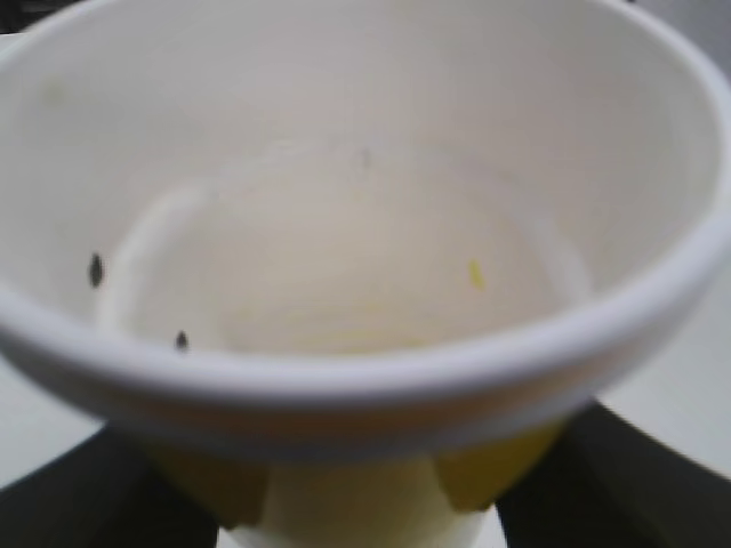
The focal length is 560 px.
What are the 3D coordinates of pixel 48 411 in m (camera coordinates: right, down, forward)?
(-0.119, 0.059, 0.212)

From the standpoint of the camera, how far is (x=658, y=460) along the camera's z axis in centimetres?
7.2

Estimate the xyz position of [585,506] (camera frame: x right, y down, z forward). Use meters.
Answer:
(0.025, 0.029, 0.064)

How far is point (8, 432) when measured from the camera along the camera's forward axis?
0.204 m

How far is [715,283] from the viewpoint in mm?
245

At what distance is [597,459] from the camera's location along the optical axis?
72 mm

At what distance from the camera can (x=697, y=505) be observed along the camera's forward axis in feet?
0.198

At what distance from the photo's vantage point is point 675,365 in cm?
20.8

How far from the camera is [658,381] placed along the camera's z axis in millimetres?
202

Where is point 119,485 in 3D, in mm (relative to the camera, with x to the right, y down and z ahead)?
(-29, 27, 66)

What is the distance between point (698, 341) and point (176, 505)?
8.27 inches

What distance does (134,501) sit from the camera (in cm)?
6.3

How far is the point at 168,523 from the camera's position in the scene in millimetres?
67
